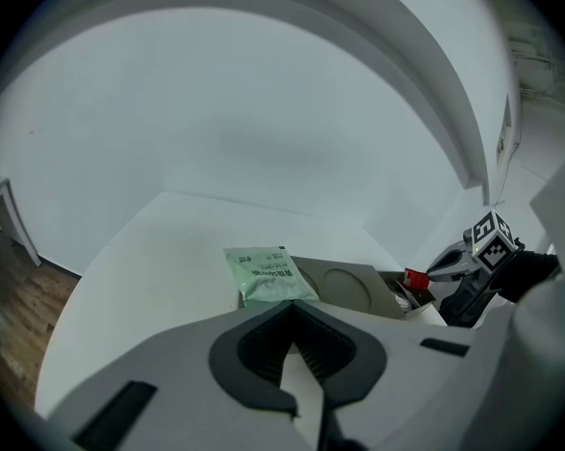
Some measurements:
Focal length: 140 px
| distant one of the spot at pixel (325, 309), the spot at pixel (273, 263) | spot at pixel (273, 263) |
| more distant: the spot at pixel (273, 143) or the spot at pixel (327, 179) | spot at pixel (327, 179) |
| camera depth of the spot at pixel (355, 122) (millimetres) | 378 |
